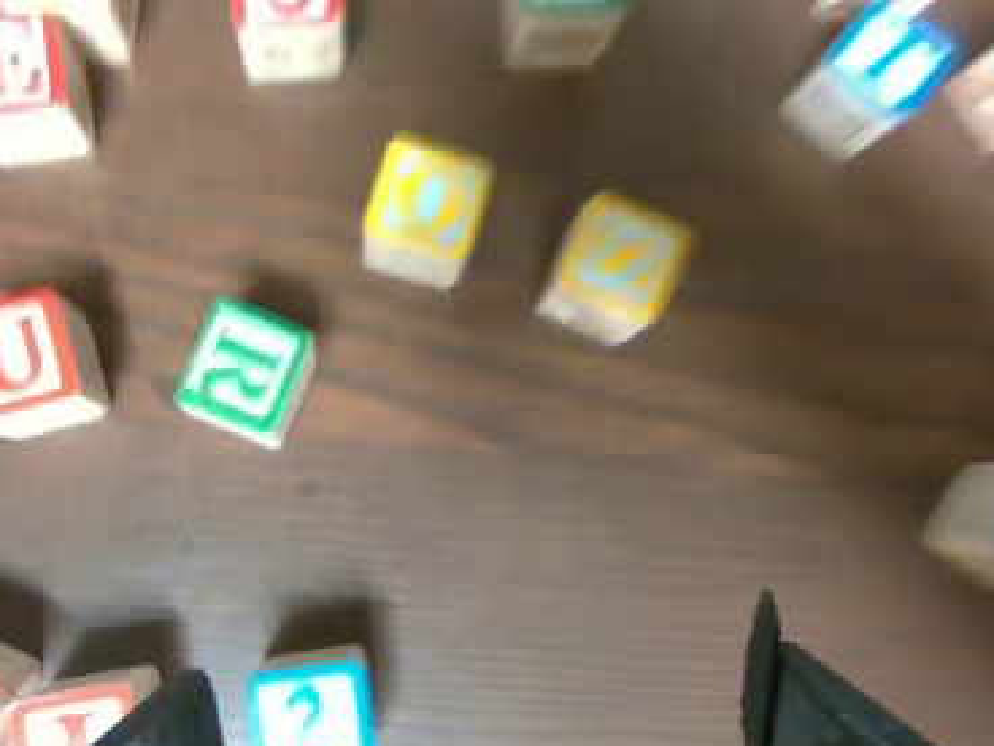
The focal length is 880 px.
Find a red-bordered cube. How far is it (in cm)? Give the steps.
Pixel: (287, 1)
Edge pixels: (233, 9), (344, 9)
Apparent size = 344 - 233 = 111 px
Actual size ~ 3.1 cm
Depth = focal length * actual size / apparent size = 880 * 3.1 / 111 = 24.6 cm
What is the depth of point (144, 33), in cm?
27.1
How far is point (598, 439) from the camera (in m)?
0.27
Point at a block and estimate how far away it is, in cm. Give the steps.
Pixel: (249, 366)
Edge pixels: (224, 427), (272, 315)
Apparent size = sqrt((272 - 224)**2 + (427 - 315)**2) = 122 px
Actual size ~ 3.2 cm
Depth = focal length * actual size / apparent size = 880 * 3.2 / 122 = 23.1 cm
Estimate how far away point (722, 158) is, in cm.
28.8
